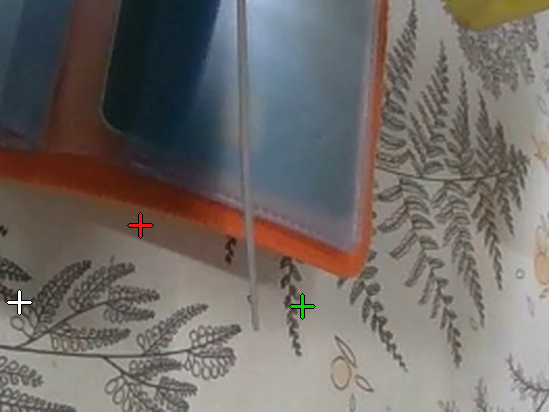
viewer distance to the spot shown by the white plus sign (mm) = 122
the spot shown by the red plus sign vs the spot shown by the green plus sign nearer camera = spot shown by the red plus sign
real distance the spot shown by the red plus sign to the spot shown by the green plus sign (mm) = 48
